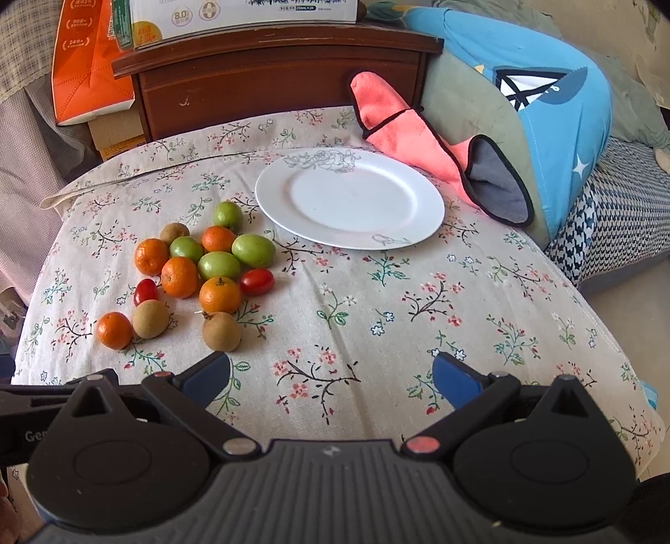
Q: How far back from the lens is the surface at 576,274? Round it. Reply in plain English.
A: Estimated at 38 cm.
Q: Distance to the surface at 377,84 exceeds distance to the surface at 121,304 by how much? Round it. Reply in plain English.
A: By about 16 cm.
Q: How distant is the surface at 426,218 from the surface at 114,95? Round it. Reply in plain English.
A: About 52 cm.
